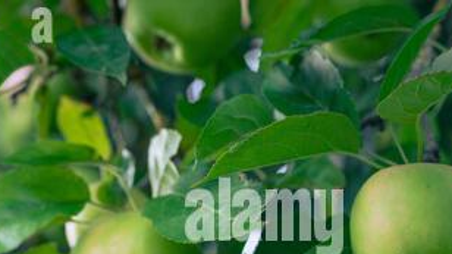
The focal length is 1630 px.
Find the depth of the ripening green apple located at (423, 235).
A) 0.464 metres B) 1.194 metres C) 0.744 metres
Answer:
C
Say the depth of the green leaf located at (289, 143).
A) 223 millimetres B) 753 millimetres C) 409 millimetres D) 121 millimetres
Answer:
B
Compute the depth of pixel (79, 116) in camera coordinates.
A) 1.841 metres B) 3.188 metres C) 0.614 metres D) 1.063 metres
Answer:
D
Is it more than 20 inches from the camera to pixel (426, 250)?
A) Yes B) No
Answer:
A
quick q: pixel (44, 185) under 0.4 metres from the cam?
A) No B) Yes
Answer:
A
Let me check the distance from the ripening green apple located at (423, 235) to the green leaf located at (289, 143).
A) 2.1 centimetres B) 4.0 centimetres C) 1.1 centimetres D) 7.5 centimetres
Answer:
D
